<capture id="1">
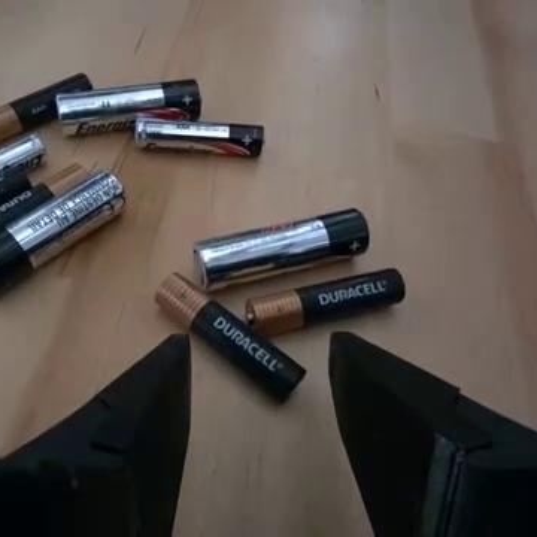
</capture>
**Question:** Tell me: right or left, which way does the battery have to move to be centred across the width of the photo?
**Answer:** Right.

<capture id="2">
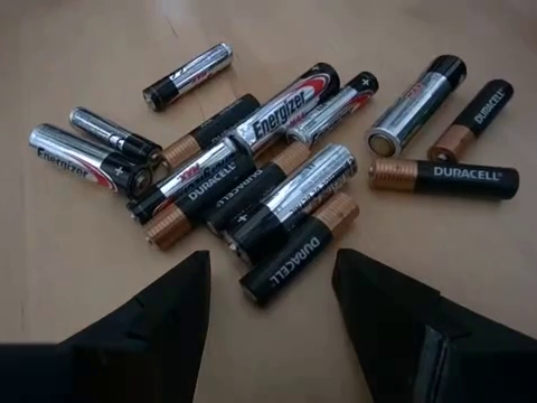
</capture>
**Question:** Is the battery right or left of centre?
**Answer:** Right.

